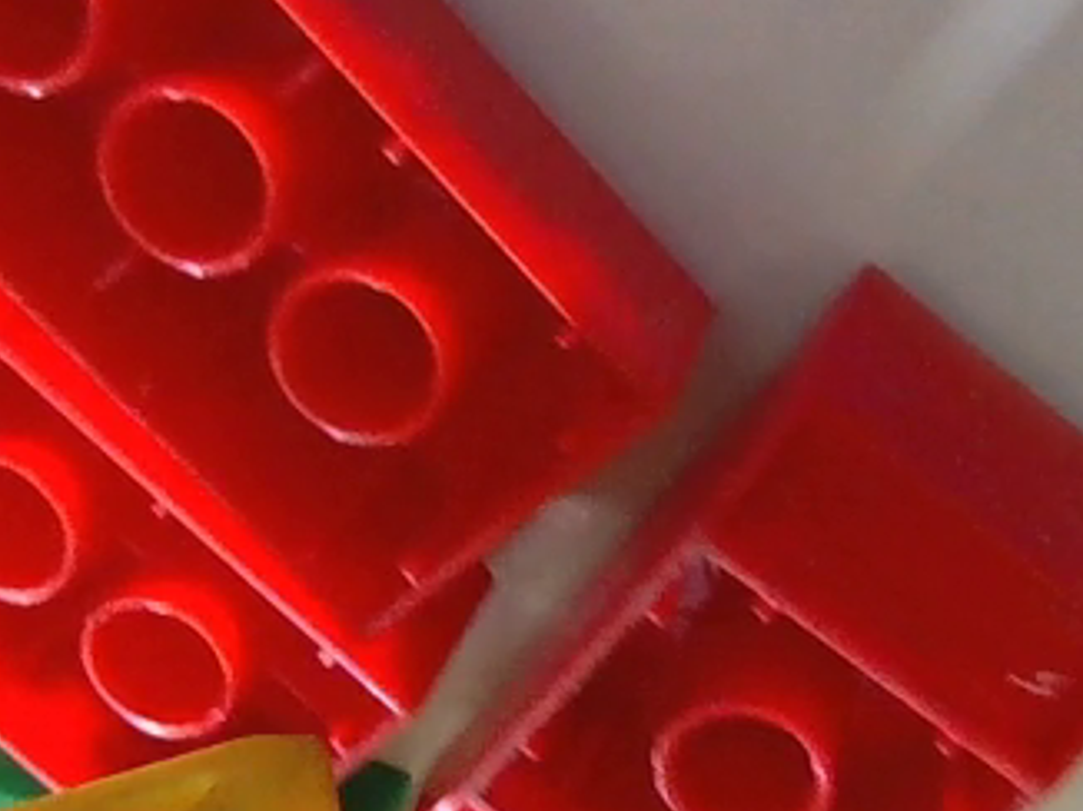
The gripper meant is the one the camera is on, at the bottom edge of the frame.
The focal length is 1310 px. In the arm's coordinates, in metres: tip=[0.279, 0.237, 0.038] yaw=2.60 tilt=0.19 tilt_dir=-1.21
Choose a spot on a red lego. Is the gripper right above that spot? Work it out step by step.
Red lego: at (888, 609)
Spot straight below the gripper: (745, 792)
Offset right in the picture ~ 0.010 m
Offset up in the picture ~ 0.016 m
Picture right, in the arm's axes = (cos(yaw), sin(yaw)) = (cos(2.60), sin(2.60)) = (-0.857, 0.516)
Picture up, in the arm's axes = (-sin(yaw), cos(yaw)) = (-0.516, -0.857)
Move = offset right * picture right + offset up * picture up = 0.010 * (-0.857, 0.516) + 0.016 * (-0.516, -0.857) = (-0.017, -0.009) m
Goal = tip + move = (0.279, 0.237) + (-0.017, -0.009) = (0.262, 0.228) m
Length of the move = sqrt((-0.017)**2 + (-0.009)**2) = 0.019 m
Lined up (within 0.02 m)? 0.019 < 0.02, so yes
